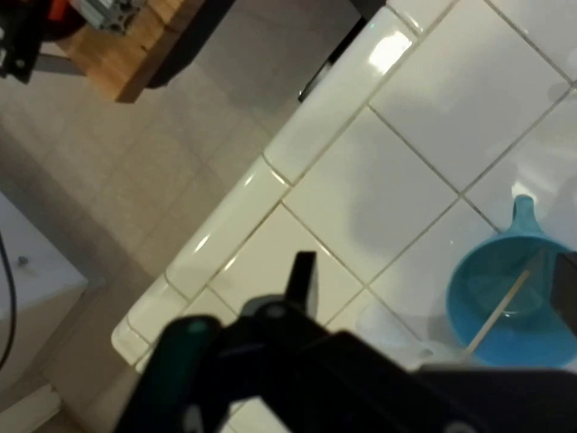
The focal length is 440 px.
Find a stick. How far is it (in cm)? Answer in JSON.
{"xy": [498, 314], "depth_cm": 31.5}
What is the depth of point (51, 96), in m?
1.48
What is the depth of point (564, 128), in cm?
32.2
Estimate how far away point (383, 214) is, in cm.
36.3
